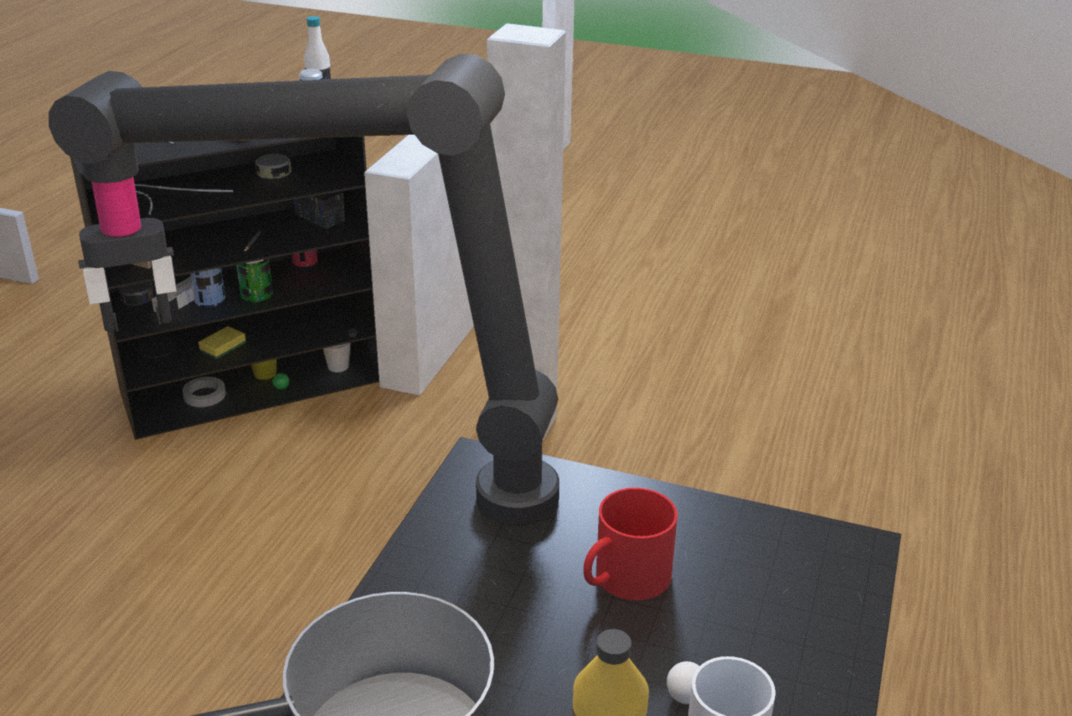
The ball @ (681, 681) — depth in meters? Answer in a sentence.
The z-distance from the camera to the ball @ (681, 681) is 1.22 metres.

The mug @ (633, 555) closer than 2 metres to the lens? Yes or no?
yes

More than 2 metres between the camera and the surface at (718, 662)? Yes or no?
no

Estimate the real-world distance between the mug @ (633, 555) and the ball @ (681, 681). I need it in meters. Answer in a sentence.
As the crow flies, the mug @ (633, 555) to the ball @ (681, 681) is 0.16 metres.

please estimate depth for the surface at (287, 713)
I need it in meters. Answer in a sentence.
In this image, the depth of the surface at (287, 713) is roughly 1.09 metres.

Between the surface at (293, 323) and the surface at (368, 706), what's closest to the camera? Answer in a sentence.
Comparing the surface at (293, 323) and the surface at (368, 706), the smaller distance from the camera belongs to the surface at (368, 706).

I want to know how far the surface at (214, 282) is from the camera. I need it in meters. Answer in a sentence.
The surface at (214, 282) is at a depth of 2.95 metres.

How far away from the viewer does the surface at (829, 335) sit in meters? Answer in a sentence.
The camera depth at the surface at (829, 335) is 3.46 metres.

